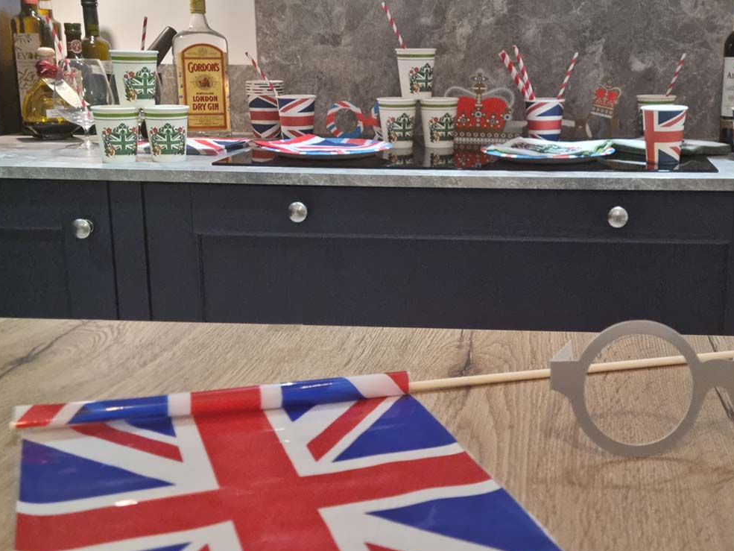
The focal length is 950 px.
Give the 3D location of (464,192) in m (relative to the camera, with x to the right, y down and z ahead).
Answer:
(0.19, -0.16, 1.82)

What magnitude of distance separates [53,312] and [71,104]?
18.7 inches

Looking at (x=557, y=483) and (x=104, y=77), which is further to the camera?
(x=104, y=77)

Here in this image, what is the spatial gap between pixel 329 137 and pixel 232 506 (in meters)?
1.65

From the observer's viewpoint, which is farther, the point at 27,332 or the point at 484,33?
the point at 484,33

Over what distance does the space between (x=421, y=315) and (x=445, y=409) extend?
3.78ft

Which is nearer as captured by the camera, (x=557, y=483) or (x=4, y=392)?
(x=557, y=483)

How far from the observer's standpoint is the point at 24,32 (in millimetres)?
2420

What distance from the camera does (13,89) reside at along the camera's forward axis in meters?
2.52

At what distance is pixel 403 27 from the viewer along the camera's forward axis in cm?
239

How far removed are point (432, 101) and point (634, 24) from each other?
606 millimetres

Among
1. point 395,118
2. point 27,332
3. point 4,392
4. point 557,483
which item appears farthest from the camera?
point 395,118

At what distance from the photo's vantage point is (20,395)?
82cm

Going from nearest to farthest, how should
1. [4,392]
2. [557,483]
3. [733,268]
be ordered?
[557,483], [4,392], [733,268]

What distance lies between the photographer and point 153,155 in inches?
79.1

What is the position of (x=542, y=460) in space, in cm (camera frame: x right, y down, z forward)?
(12, 13, 66)

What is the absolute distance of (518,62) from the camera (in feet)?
7.60

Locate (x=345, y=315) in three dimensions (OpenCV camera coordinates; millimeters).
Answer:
(-42, 80, 1932)

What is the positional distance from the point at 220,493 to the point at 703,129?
6.51 feet

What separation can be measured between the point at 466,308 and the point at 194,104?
91 centimetres

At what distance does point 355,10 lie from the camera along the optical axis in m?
2.40

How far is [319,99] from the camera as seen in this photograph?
8.12 feet

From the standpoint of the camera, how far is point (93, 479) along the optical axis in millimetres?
660
